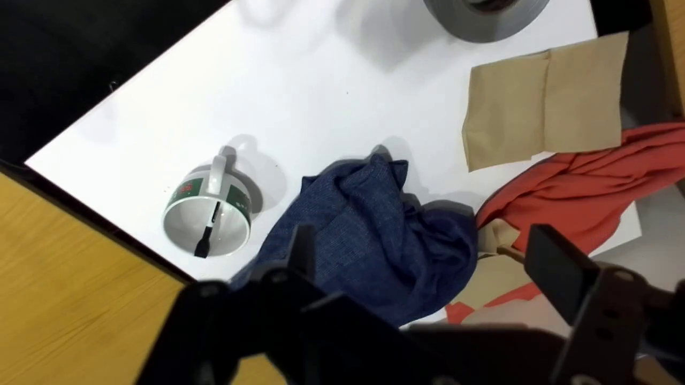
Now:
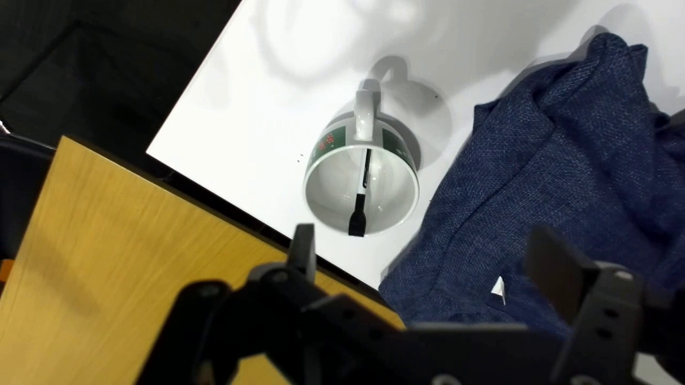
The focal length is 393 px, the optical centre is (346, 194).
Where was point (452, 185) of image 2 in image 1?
[282, 226]
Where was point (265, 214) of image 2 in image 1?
[129, 226]
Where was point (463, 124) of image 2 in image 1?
[294, 185]
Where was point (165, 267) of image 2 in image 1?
[21, 259]
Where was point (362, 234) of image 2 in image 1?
[204, 256]
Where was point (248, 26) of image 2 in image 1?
[138, 93]
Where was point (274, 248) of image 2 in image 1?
[132, 255]
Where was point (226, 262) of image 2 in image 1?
[87, 259]
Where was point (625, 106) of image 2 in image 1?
[388, 198]
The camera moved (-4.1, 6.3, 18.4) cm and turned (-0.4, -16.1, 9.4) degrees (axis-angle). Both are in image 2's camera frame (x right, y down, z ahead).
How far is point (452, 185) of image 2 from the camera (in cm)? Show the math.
In image 1: (282, 226)
Lens distortion: small
Corrected for the turn = (282, 226) rotated by (0.4, 16.1, -9.4) degrees = (399, 224)
Shift in x = 399 - 452 = -53 px
Pixels from centre = 399 - 346 = 53 px
Depth = (focal length · move right - pixels from centre · move ahead) / shift = (393 · (-4.1) - 53 · 18.4) / (-53) = (-1611.3 - 975.2) / (-53) = -2586.5 / (-53) = 48.8 cm
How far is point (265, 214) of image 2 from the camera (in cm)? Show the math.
In image 1: (129, 226)
Lens distortion: small
Corrected for the turn = (129, 226) rotated by (0.4, 16.1, -9.4) degrees = (263, 243)
Shift in y = 243 - 214 = 29 px
Pixels from centre = 243 - 194 = 49 px
Depth = (focal length · move down - pixels from centre · move ahead) / shift = (393 · 6.3 - 49 · 18.4) / 29 = (2475.9 - 901.6) / 29 = 1574.3 / 29 = 54.3 cm
